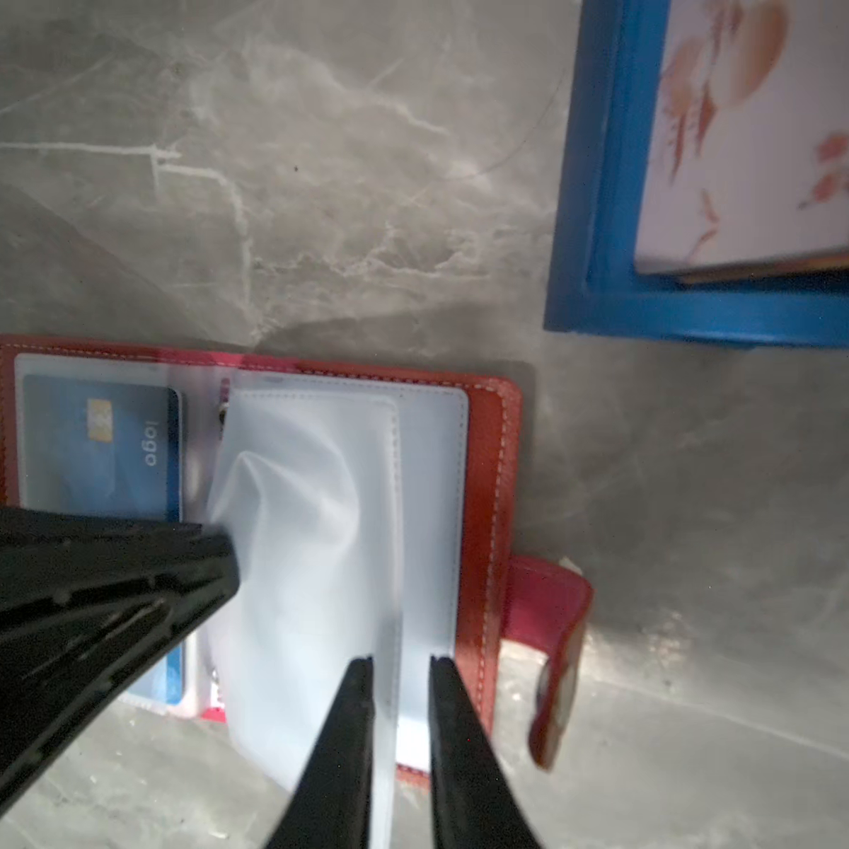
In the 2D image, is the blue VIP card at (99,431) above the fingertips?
Yes.
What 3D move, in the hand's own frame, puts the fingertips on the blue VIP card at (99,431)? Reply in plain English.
The fingertips will meet the blue VIP card at (99,431) after a gripper-frame move of 8.1 centimeters left, 2.3 centimeters up and 5.4 centimeters forward.
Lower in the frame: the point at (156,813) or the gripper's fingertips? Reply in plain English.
The point at (156,813) is lower in the frame.
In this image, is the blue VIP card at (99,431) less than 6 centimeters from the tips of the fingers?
no
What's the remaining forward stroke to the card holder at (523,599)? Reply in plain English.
In the gripper's forward direction, the gap from the tips to the card holder at (523,599) measures 2.3 centimeters.
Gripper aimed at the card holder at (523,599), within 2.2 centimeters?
no
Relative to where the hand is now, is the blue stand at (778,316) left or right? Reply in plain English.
To line up with the blue stand at (778,316), the gripper must shift right.
